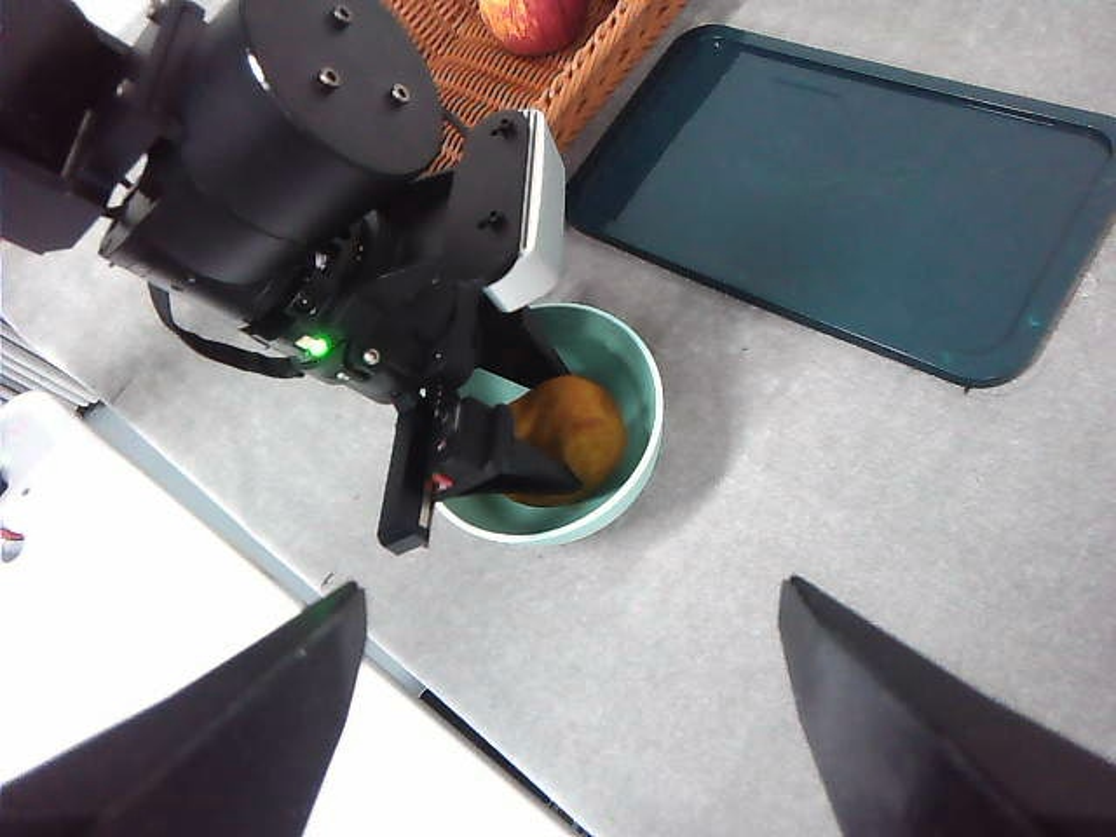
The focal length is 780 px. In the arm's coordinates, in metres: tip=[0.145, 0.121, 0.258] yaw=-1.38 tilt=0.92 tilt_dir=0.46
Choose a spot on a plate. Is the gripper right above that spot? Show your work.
Plate: pixel (837, 194)
Going straight down, the gripper lands at: (760, 760)
Offset right in the image ~ 0.072 m
Offset up in the image ~ 0.275 m
Image right, in the arm's axes = (cos(yaw), sin(yaw)) = (cos(-1.38), sin(-1.38)) = (0.190, -0.982)
Image up, in the arm's axes = (-sin(yaw), cos(yaw)) = (0.982, 0.190)
Move = offset right * image right + offset up * image up = 0.072 * (0.190, -0.982) + 0.275 * (0.982, 0.190) = (0.284, -0.018) m
Goal = tip + move = (0.145, 0.121) + (0.284, -0.018) = (0.429, 0.103) m
Length of the move = sqrt(0.284**2 + (-0.018)**2) = 0.285 m
Lined up (within 0.02 m)? 0.285 >= 0.02, so no
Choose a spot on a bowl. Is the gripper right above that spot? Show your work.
Bowl: pixel (632, 374)
Going straight down, the gripper lands at: (760, 760)
Offset right in the image ~ -0.039 m
Offset up in the image ~ 0.169 m
Image right, in the arm's axes = (cos(yaw), sin(yaw)) = (cos(-1.38), sin(-1.38)) = (0.190, -0.982)
Image up, in the arm's axes = (-sin(yaw), cos(yaw)) = (0.982, 0.190)
Move = offset right * image right + offset up * image up = -0.039 * (0.190, -0.982) + 0.169 * (0.982, 0.190) = (0.159, 0.070) m
Goal = tip + move = (0.145, 0.121) + (0.159, 0.070) = (0.304, 0.191) m
Length of the move = sqrt(0.159**2 + 0.070**2) = 0.174 m
Lined up (within 0.02 m)? 0.174 >= 0.02, so no
